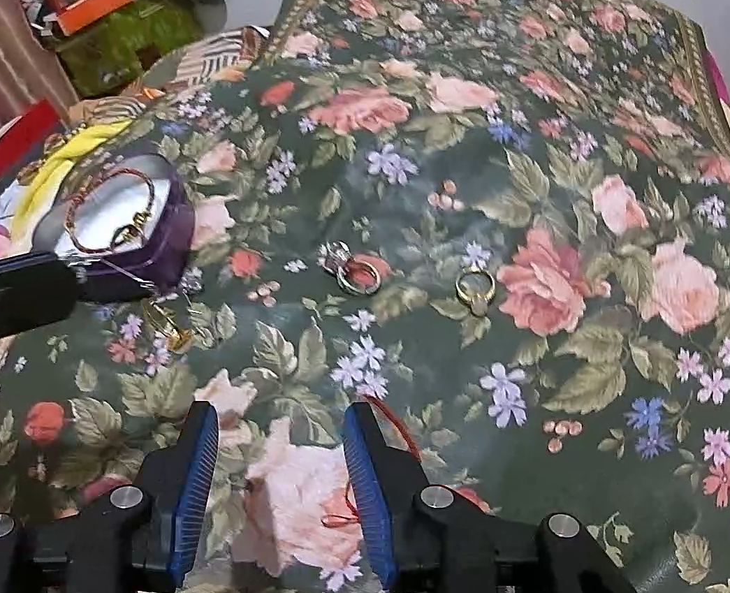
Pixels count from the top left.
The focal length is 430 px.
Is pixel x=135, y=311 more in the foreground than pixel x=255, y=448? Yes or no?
No
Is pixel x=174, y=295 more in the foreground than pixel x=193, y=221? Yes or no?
Yes
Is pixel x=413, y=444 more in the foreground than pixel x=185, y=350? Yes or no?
Yes
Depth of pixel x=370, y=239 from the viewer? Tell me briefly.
22.4 cm or so.
